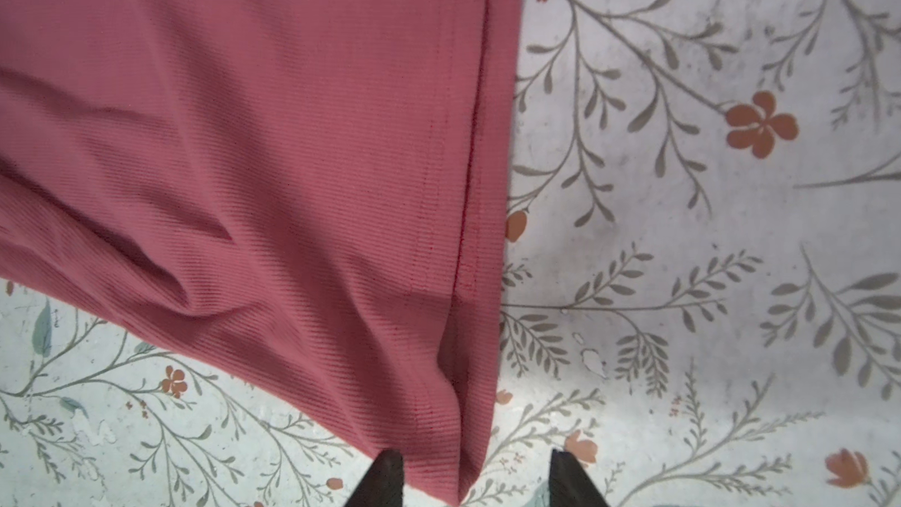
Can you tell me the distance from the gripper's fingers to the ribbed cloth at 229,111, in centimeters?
14.9 cm
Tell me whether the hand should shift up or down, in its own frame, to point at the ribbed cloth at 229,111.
up
